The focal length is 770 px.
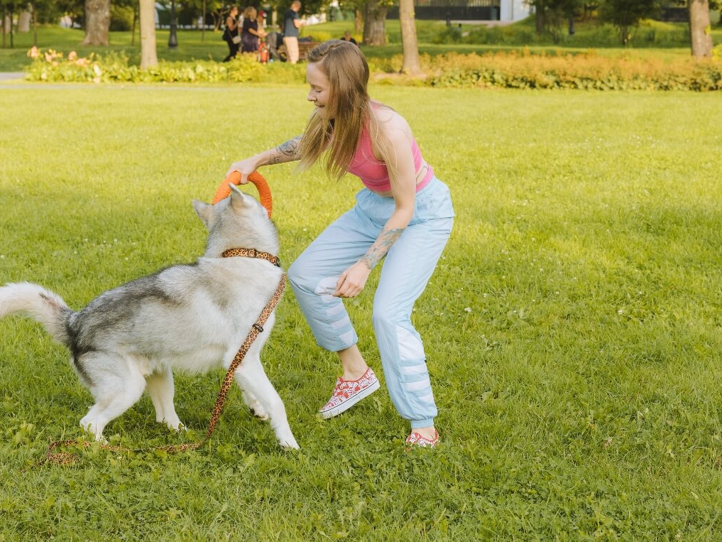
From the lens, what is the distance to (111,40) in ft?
153

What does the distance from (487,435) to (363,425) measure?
0.71 metres

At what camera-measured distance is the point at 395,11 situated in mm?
67960

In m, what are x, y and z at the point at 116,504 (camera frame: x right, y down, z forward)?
(-1.16, 1.10, 3.63)

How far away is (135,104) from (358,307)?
1404 centimetres

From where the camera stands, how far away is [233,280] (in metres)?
4.09

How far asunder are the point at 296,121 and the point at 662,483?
13.4 m

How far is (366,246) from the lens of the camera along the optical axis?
4477 millimetres

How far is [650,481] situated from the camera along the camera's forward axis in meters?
3.84

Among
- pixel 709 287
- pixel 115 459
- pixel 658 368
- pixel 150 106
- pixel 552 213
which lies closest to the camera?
pixel 115 459

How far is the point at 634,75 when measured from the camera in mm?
24389

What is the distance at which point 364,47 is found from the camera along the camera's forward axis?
1506 inches

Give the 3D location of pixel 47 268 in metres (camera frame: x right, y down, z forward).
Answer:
(-2.80, -0.03, 6.86)

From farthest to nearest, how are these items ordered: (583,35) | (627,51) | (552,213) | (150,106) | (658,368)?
(583,35), (627,51), (150,106), (552,213), (658,368)

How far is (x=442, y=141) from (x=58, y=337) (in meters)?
10.5

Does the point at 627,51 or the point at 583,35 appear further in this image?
the point at 583,35

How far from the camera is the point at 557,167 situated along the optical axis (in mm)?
11278

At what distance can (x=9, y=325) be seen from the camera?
5.58 metres

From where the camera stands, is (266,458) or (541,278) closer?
(266,458)

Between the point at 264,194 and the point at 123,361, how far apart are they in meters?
1.23

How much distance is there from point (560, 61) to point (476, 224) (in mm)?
18906

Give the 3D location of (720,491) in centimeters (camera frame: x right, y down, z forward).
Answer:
(174, 106, 373)

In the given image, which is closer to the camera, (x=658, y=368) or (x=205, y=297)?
(x=205, y=297)
